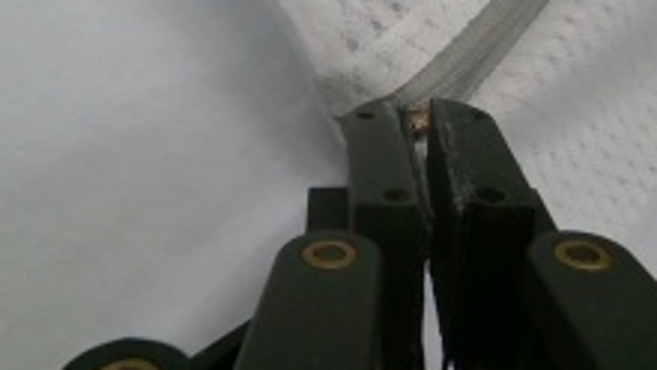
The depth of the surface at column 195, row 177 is 121 millimetres.
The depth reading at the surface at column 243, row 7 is 130 millimetres.
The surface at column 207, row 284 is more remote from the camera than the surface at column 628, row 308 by 54 millimetres.
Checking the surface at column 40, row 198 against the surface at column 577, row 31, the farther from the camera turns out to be the surface at column 577, row 31.
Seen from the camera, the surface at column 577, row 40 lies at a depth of 166 millimetres.
